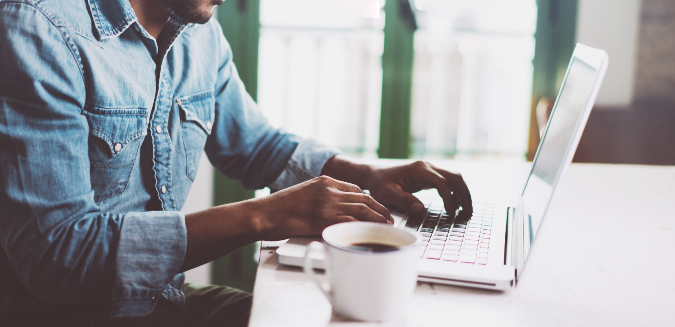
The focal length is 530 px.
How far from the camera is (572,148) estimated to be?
1.84 ft

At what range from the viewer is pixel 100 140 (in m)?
0.75

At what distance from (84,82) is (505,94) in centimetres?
195

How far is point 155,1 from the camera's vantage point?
2.86 ft

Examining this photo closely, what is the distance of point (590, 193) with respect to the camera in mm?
1067

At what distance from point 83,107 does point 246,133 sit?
43 centimetres

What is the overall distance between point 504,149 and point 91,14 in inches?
78.6

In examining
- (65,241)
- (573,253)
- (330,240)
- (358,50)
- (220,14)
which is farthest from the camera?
(358,50)

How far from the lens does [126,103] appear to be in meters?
0.78

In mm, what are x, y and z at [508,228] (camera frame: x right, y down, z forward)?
(252, 96, 782)

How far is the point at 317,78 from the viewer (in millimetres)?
2293

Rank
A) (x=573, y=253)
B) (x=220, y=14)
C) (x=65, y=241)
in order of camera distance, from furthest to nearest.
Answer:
1. (x=220, y=14)
2. (x=573, y=253)
3. (x=65, y=241)

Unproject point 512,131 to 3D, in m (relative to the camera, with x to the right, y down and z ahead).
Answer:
(0.80, -0.15, 2.42)

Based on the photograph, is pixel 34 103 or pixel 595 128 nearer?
pixel 34 103

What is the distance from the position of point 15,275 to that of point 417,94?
5.31 feet

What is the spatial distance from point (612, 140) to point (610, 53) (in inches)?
13.0

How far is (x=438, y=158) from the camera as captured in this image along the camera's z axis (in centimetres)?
228

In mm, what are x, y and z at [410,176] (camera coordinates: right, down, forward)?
(126, 22, 909)

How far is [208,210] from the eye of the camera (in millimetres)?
650

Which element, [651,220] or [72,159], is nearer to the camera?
[72,159]

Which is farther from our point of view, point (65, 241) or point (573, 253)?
point (573, 253)

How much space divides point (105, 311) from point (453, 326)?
54 cm

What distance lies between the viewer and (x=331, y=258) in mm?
472
